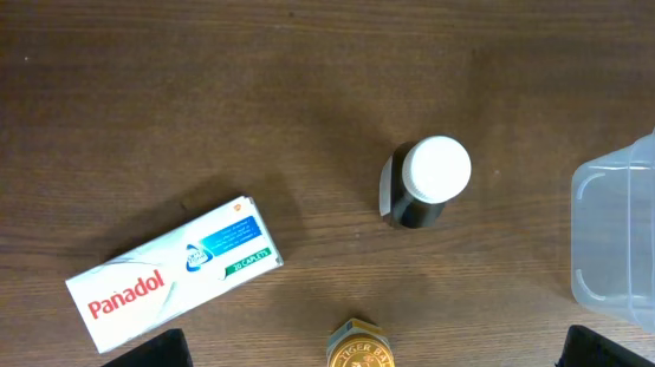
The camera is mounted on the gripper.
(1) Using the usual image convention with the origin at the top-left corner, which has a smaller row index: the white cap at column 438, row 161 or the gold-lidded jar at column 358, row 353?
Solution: the white cap
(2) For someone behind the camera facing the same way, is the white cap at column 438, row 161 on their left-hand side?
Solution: no
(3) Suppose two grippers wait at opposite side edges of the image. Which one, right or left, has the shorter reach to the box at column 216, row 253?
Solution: left
